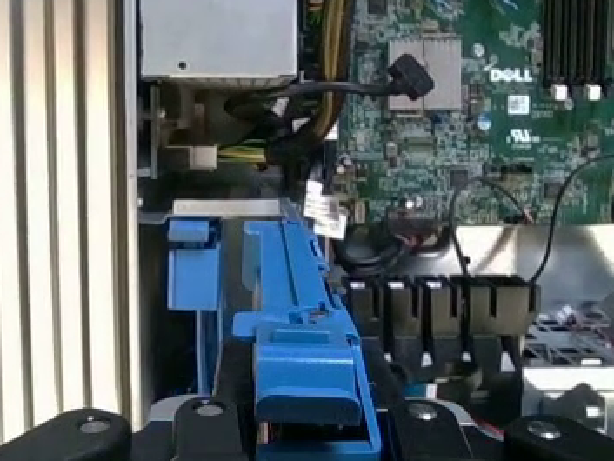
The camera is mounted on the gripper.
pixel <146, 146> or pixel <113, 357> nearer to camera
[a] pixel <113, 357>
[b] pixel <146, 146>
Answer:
b
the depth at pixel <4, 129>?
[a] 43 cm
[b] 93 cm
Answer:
a
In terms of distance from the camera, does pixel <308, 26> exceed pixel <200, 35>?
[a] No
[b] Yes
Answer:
b
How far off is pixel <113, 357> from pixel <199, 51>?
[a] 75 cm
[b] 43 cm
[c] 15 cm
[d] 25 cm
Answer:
d
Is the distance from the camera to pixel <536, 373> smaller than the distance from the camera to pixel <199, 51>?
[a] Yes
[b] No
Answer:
b
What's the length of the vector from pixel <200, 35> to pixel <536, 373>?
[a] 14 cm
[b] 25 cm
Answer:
b
